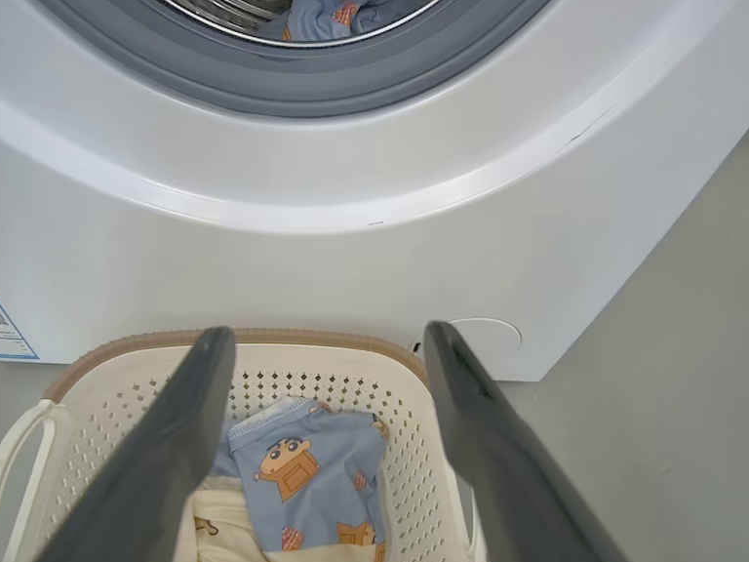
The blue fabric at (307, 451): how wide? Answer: ~11.3 centimeters
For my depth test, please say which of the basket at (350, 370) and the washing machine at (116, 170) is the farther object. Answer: the basket
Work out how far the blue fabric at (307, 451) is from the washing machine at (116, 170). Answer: ~26.2 centimeters
